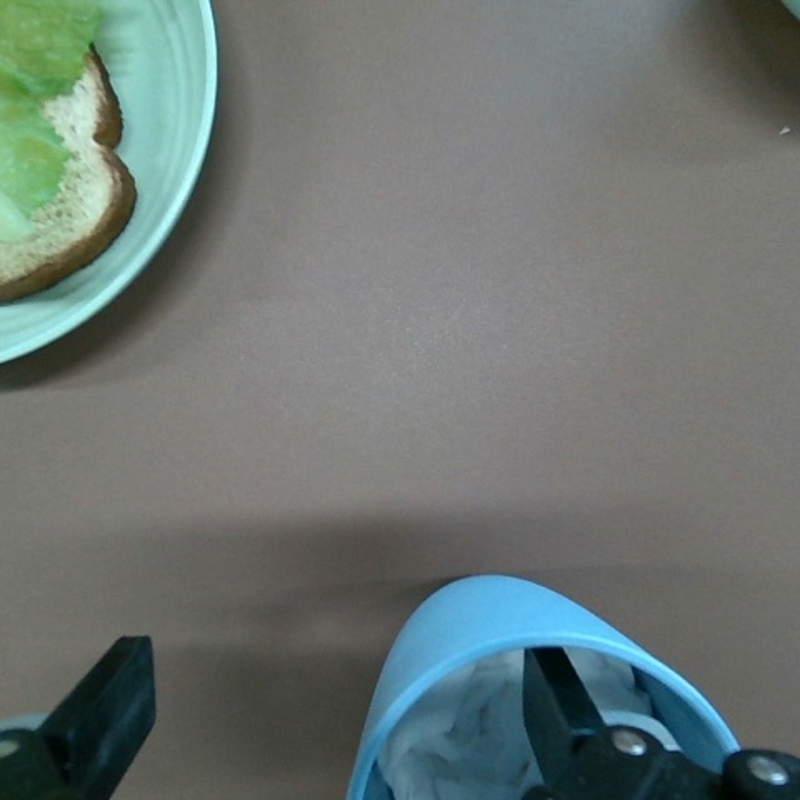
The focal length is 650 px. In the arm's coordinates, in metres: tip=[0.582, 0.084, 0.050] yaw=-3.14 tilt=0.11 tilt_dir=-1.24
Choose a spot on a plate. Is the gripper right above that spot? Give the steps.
Plate: pixel (154, 42)
Going straight down, the gripper lands at: (357, 587)
Error right in the picture ~ -0.069 m
Error up in the picture ~ 0.193 m
Picture right, in the arm's axes = (cos(yaw), sin(yaw)) = (cos(-3.14), sin(-3.14)) = (-1.000, -0.002)
Picture up, in the arm's axes = (-sin(yaw), cos(yaw)) = (0.002, -1.000)
Move = error right * picture right + error up * picture up = -0.069 * (-1.000, -0.002) + 0.193 * (0.002, -1.000) = (0.069, -0.193) m
Goal = tip + move = (0.582, 0.084) + (0.069, -0.193) = (0.651, -0.109) m
Distance to move = sqrt(0.069**2 + (-0.193)**2) = 0.205 m
Lined up (within 0.02 m)? 0.205 >= 0.02, so no
